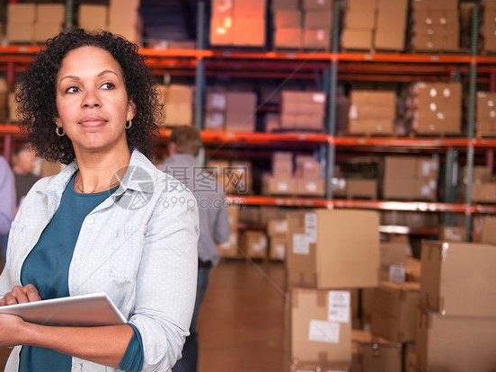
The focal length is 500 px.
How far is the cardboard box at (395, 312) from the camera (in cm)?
293.8
